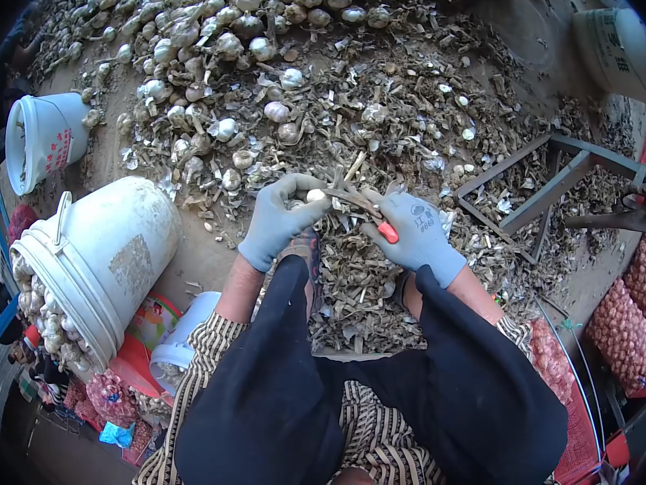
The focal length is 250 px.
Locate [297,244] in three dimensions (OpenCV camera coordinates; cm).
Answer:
(-5.1, 0.4, 50.8)

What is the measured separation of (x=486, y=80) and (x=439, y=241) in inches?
14.96

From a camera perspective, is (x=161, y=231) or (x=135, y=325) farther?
(x=135, y=325)

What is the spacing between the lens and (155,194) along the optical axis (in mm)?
485

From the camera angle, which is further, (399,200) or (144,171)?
(144,171)

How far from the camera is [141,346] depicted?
0.505 metres

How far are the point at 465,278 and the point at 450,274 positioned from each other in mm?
27

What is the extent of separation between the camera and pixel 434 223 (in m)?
0.334

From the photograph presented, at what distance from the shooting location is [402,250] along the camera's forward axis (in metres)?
0.330

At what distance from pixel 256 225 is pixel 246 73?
30.1 cm

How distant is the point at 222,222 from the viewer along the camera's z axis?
0.544 meters

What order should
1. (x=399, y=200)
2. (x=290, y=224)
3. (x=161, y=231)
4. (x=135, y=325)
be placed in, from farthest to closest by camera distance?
(x=135, y=325), (x=161, y=231), (x=399, y=200), (x=290, y=224)

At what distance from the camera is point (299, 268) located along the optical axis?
0.340m

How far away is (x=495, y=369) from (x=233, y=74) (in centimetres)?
57.2

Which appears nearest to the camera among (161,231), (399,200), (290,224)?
(290,224)

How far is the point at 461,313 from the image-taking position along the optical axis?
0.225 metres

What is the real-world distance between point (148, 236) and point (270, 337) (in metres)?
0.391

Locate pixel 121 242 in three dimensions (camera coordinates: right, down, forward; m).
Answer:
(-0.368, 0.000, 0.343)

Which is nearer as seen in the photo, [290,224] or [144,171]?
[290,224]

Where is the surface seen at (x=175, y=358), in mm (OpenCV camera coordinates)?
(-321, 250, 428)

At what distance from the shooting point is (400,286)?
499 mm

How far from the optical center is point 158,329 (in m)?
0.589

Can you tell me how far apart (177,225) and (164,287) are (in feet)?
0.869
